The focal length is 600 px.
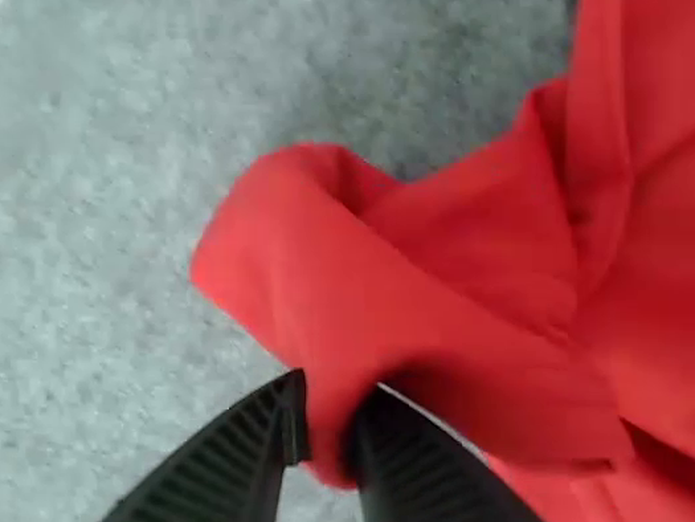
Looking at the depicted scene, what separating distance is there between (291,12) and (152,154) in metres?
0.077

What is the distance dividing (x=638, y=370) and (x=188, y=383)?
0.165 metres

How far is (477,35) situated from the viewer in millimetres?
190

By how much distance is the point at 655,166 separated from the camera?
0.521ft

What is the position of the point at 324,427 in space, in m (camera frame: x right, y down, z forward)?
(-0.005, 0.034, 0.121)

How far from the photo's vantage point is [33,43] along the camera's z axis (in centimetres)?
25.5

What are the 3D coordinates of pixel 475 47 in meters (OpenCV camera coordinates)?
(0.040, -0.067, 0.190)

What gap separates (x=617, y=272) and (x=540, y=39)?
75 mm

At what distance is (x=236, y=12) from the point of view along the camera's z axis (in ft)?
0.721

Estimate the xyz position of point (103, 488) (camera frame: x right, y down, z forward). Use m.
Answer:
(-0.107, 0.100, 0.261)

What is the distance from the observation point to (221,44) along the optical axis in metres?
0.223

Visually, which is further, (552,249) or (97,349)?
(97,349)

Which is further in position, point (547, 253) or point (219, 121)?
point (219, 121)

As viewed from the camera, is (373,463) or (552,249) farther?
(552,249)

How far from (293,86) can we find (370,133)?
3.4cm

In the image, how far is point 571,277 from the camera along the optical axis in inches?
6.18

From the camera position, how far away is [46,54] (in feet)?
0.831

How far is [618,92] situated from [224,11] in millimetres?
140

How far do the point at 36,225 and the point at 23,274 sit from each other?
2.4 centimetres

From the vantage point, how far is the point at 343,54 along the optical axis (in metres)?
0.206

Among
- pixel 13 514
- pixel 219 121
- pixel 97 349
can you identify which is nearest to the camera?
pixel 219 121

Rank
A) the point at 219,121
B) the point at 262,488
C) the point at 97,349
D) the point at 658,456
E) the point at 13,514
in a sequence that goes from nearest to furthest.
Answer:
the point at 262,488, the point at 658,456, the point at 219,121, the point at 97,349, the point at 13,514

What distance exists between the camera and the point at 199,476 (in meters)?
0.095
